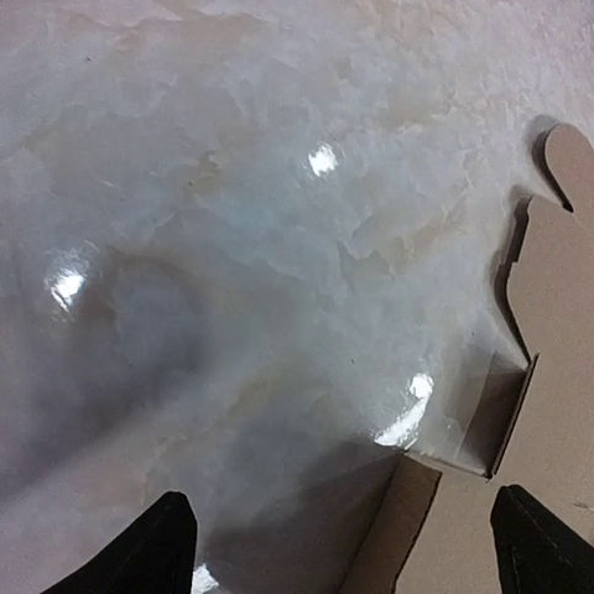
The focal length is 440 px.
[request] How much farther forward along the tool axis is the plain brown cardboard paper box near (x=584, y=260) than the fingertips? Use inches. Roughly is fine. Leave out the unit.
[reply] 7
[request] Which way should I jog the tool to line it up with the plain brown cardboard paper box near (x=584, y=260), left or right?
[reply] right
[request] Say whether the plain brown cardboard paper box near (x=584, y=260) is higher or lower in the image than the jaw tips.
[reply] higher
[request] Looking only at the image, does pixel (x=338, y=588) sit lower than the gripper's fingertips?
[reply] yes
